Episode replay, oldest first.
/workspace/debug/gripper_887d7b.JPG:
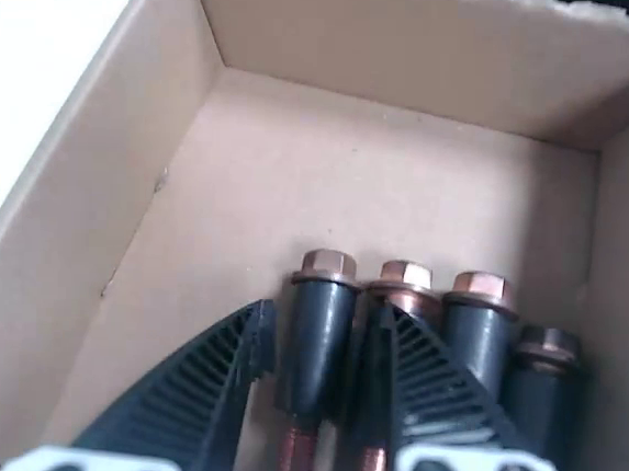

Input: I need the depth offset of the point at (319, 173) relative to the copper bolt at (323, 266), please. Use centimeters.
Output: 4cm
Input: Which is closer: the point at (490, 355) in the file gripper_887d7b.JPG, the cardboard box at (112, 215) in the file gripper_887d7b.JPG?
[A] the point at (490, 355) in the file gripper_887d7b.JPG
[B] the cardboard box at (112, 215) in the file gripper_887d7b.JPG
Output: A
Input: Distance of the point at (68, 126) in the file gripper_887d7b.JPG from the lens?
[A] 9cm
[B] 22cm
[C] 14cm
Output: C
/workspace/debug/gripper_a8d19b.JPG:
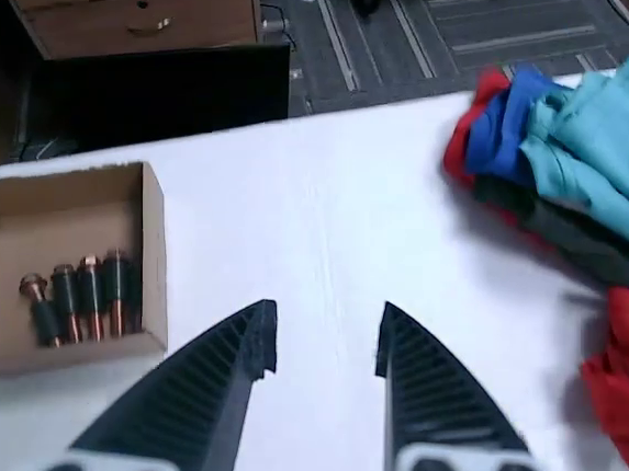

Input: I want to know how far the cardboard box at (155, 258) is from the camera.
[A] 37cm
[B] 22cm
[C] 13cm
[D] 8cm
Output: A
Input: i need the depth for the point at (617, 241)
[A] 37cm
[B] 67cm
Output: A
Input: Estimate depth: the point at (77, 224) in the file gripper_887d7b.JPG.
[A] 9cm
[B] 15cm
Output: B
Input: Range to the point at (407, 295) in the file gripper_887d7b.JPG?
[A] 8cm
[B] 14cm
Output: B
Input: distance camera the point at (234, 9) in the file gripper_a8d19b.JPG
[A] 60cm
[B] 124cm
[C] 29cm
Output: B
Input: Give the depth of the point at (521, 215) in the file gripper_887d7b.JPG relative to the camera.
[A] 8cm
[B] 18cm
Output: B
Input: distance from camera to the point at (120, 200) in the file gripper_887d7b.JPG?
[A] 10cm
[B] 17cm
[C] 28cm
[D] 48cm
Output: B
